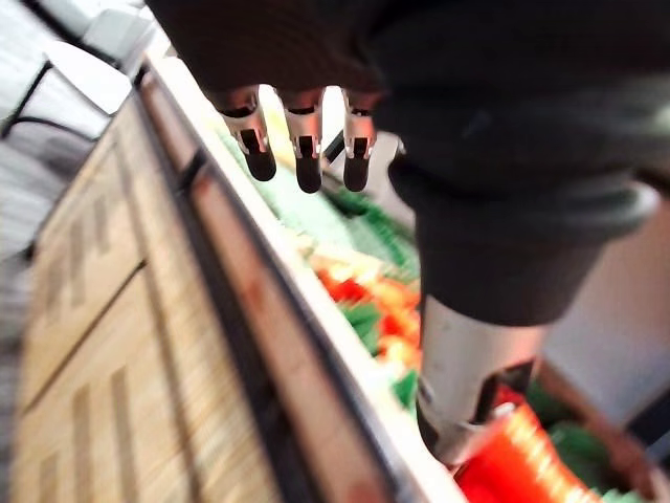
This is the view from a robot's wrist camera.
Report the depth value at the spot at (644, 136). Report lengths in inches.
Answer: I'd estimate 1.5 in.
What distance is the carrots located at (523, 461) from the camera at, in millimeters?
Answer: About 166 mm from the camera.
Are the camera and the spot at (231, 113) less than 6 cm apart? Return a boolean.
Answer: False
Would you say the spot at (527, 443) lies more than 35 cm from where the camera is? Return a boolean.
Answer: False
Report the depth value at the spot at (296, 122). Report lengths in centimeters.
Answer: 15.7 cm, roughly.
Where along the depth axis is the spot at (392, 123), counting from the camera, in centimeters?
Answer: It's roughly 5.4 cm from the lens.
